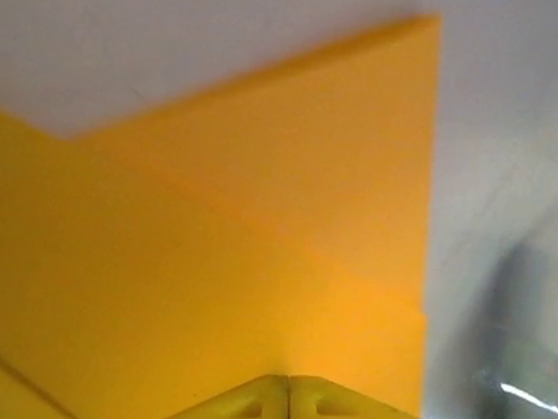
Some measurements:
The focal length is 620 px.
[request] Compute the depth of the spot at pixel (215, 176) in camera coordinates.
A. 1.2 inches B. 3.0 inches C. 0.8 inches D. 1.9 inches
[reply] B.
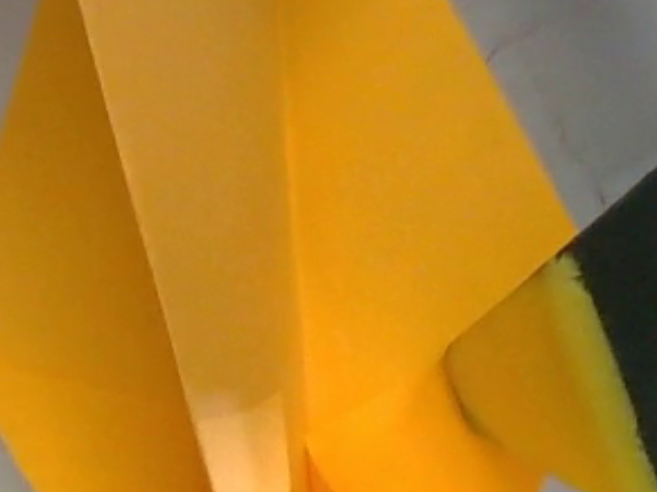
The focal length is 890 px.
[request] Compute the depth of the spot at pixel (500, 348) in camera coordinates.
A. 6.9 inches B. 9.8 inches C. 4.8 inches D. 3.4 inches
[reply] C.
